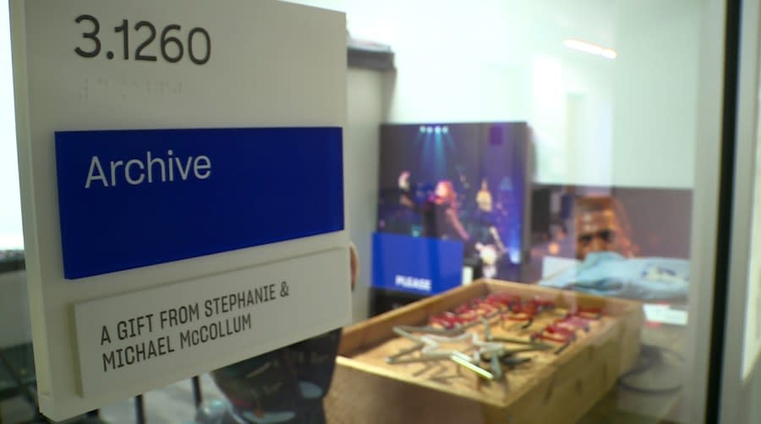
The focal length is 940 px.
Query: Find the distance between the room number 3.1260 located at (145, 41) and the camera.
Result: The camera is 55.2 cm from the room number 3.1260 located at (145, 41).
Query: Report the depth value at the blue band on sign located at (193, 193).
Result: About 57.5 cm.
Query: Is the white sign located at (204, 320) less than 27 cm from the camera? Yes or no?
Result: No.
